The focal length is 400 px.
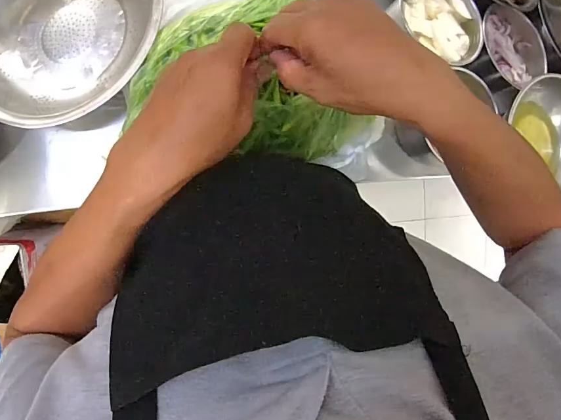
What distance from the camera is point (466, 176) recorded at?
0.949ft

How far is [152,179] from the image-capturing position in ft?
0.81

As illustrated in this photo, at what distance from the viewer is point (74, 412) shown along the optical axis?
0.18m

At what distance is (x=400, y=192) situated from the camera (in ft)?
4.92

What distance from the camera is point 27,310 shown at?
28.0 centimetres

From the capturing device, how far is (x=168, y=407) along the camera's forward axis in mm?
173

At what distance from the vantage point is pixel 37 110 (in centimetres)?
40.1

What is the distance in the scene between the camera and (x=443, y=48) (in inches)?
17.29
